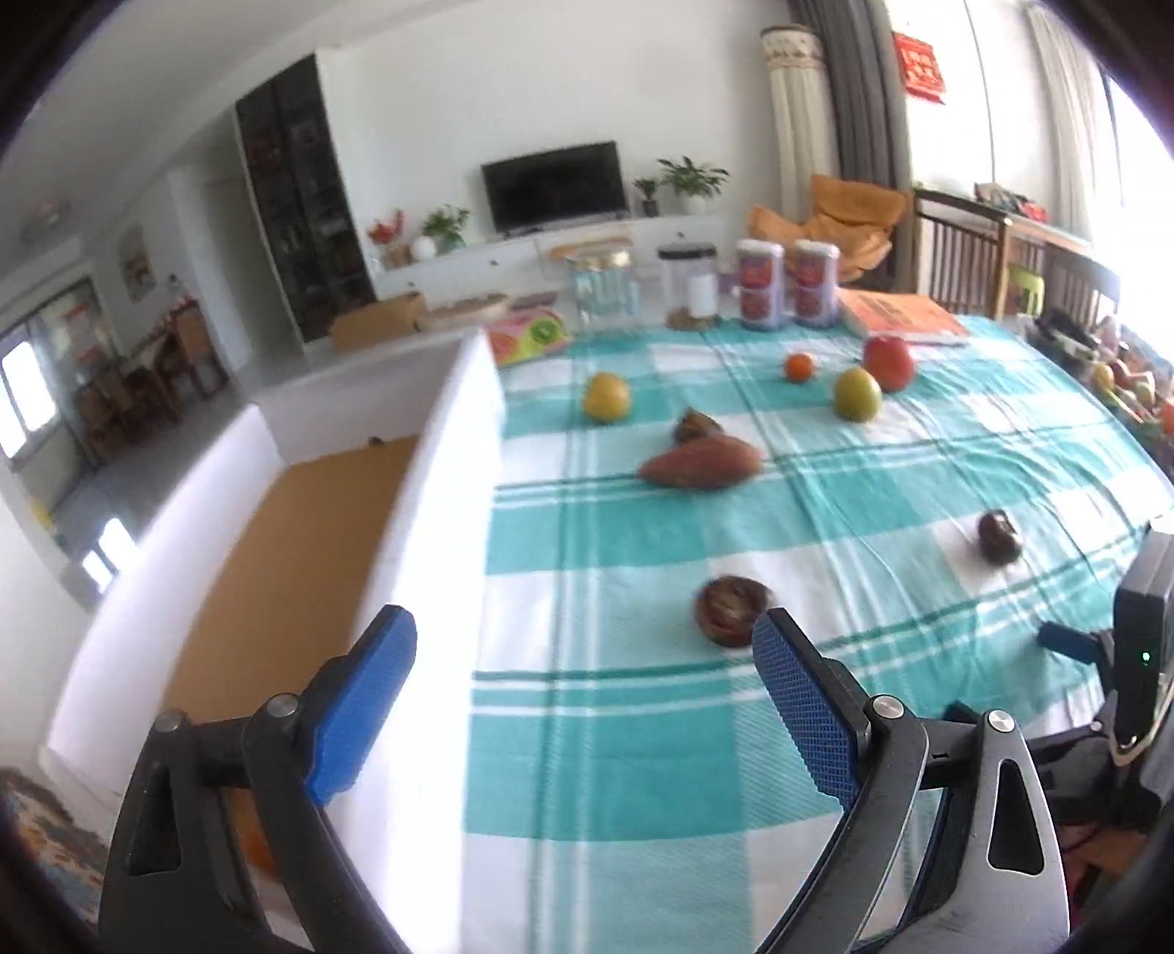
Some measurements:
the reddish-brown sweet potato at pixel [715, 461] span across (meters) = 0.039
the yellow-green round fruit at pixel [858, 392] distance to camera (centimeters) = 36.0
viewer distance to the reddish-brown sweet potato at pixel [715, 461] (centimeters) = 32.3
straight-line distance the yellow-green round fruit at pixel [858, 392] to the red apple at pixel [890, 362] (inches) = 3.4
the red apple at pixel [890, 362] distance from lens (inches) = 15.2
